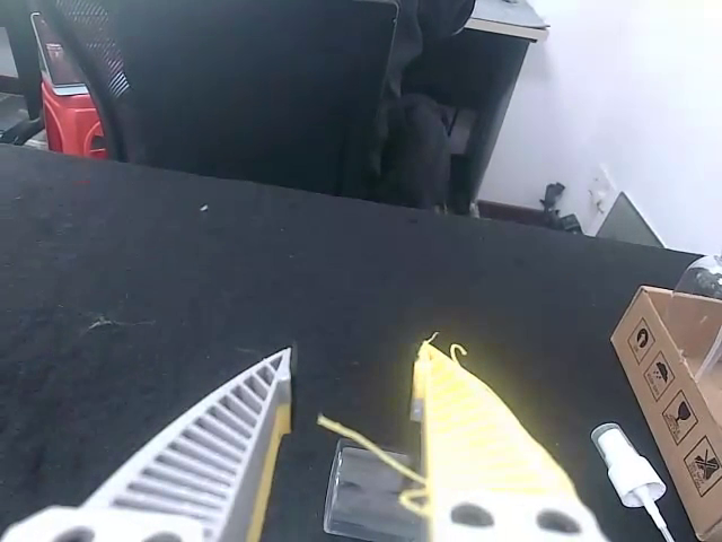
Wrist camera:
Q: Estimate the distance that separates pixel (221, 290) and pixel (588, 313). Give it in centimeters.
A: About 28.8 centimeters apart.
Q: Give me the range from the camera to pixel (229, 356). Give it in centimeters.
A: Pixel (229, 356) sits about 32.4 centimeters away.
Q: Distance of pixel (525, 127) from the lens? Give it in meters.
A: Around 1.607 meters.
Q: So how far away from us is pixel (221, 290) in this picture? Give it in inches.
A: 14.5 inches.
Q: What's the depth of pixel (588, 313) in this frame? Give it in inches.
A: Approximately 16.2 inches.
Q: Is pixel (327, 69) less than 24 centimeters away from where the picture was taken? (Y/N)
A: N
